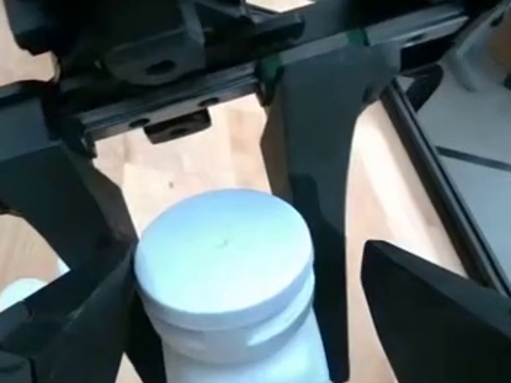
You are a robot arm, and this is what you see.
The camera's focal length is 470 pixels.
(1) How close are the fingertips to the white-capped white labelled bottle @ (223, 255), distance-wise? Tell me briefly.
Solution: roughly 1.2 cm
